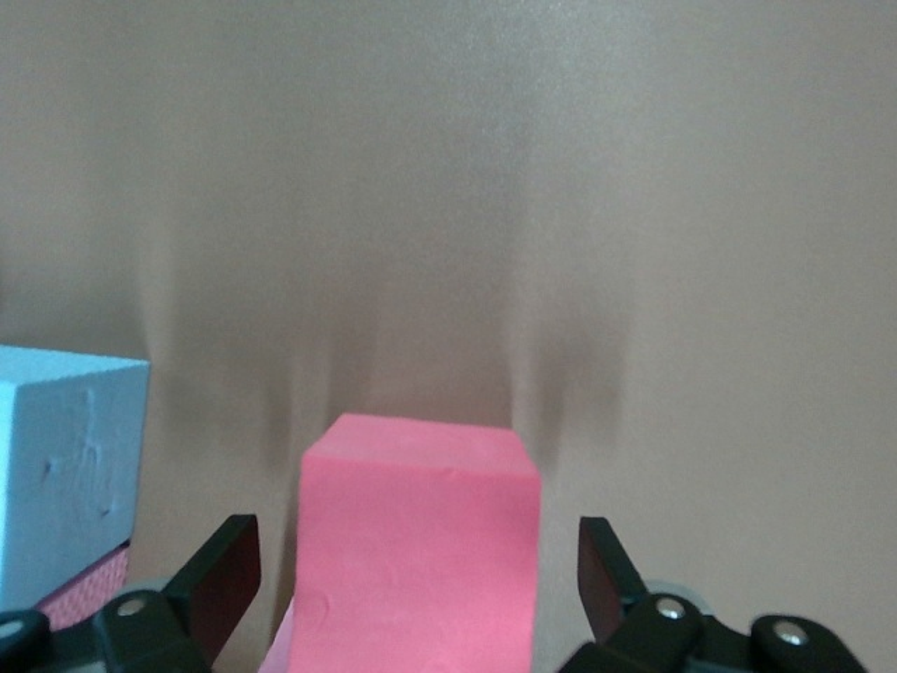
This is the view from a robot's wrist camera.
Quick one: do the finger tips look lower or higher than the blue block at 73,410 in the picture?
lower
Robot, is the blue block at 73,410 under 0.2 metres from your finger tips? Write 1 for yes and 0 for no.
1
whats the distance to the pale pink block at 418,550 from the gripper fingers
4.3 centimetres
